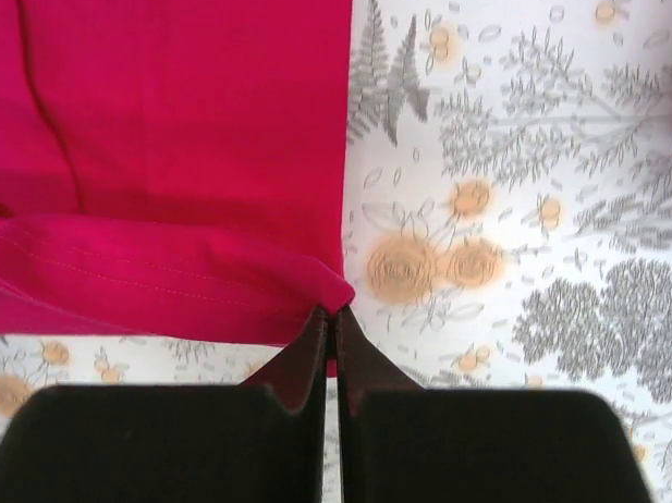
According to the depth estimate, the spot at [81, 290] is 180 mm from the camera.
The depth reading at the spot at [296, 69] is 216 mm.
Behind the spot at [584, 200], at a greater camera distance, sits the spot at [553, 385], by 46 mm.
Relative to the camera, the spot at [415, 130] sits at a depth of 226 mm.
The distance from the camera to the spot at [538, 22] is 206 mm.
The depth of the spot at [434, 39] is 211 mm.
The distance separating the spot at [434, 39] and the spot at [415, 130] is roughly 44 mm.
